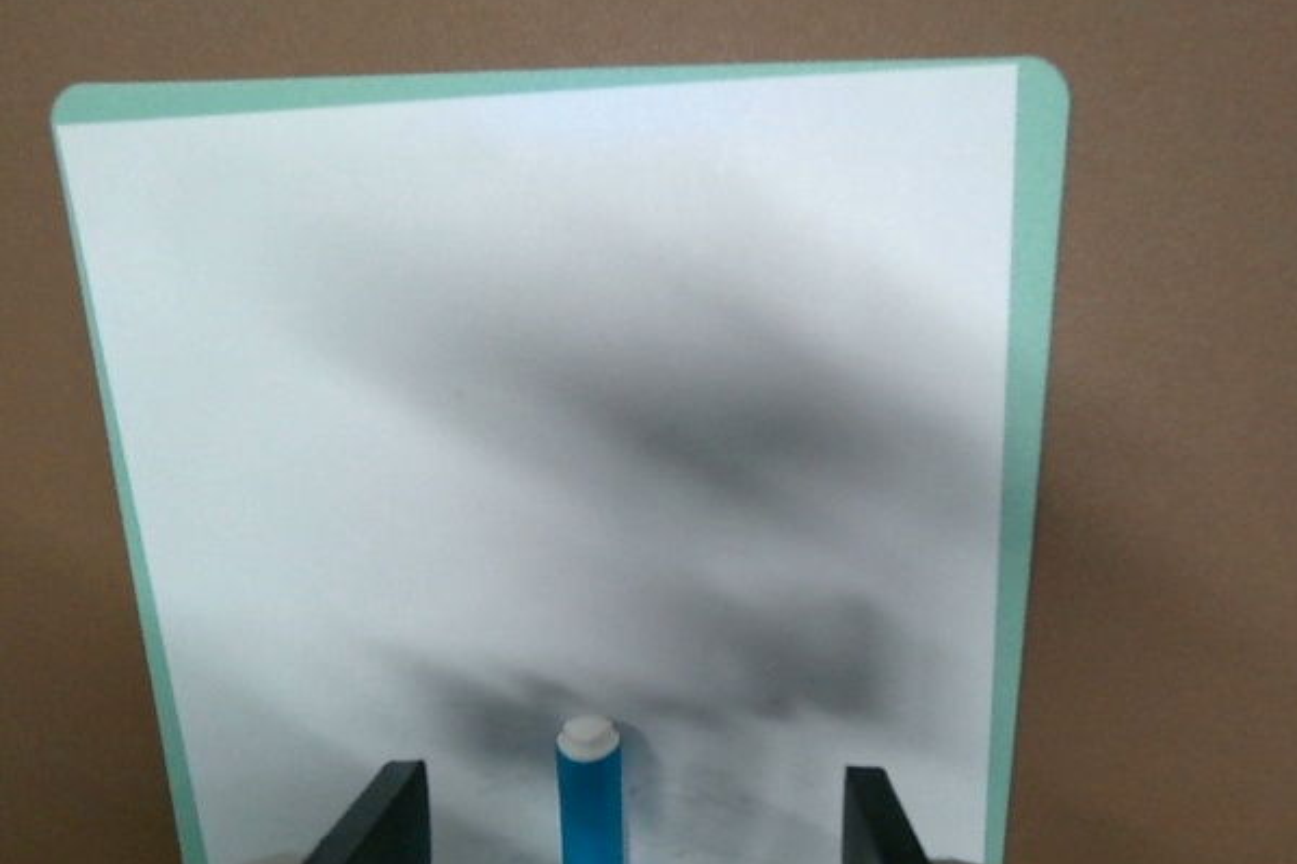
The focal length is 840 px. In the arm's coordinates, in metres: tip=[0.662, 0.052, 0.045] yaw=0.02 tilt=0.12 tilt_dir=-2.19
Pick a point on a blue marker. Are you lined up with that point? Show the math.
Blue marker: pixel (590, 743)
Where the gripper would land: (665, 694)
Offset right in the image ≈ -0.018 m
Offset up in the image ≈ -0.010 m
Image right, in the arm's axes = (cos(yaw), sin(yaw)) = (cos(0.02), sin(0.02)) = (1.000, 0.020)
Image up, in the arm's axes = (-sin(yaw), cos(yaw)) = (-0.020, 1.000)
Move = offset right × image right + offset up × image up = -0.018 × (1.000, 0.020) + (-0.010) × (-0.020, 1.000) = (-0.018, -0.010) m
Goal = tip + move = (0.662, 0.052) + (-0.018, -0.010) = (0.644, 0.042) m
Length of the move = √((-0.018)² + (-0.010)²) = 0.021 m
Lined up (within 0.02 m)? 0.021 ≥ 0.02, so no
